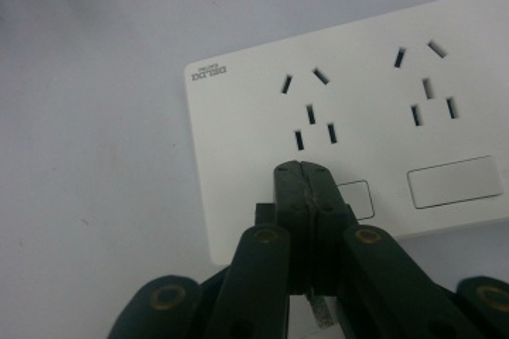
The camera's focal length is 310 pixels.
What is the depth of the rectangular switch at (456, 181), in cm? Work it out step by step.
Real span ≈ 2.9 cm
Endpoints: (411, 190), (497, 174)
Apparent span = sqrt((497 - 411)^2 + (190 - 174)^2) = 87 px
Distance = focal length * real span / apparent span = 310 * 2.9 / 87 = 10.3 cm
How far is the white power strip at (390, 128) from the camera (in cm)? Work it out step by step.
Real span ≈ 8.3 cm
Endpoints: (374, 19), (407, 234)
Apparent span = sqrt((407 - 374)^2 + (234 - 19)^2) = 218 px
Distance = focal length * real span / apparent span = 310 * 8.3 / 218 = 11.8 cm
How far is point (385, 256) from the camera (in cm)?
6.3
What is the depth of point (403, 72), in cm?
11.5
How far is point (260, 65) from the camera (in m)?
0.124
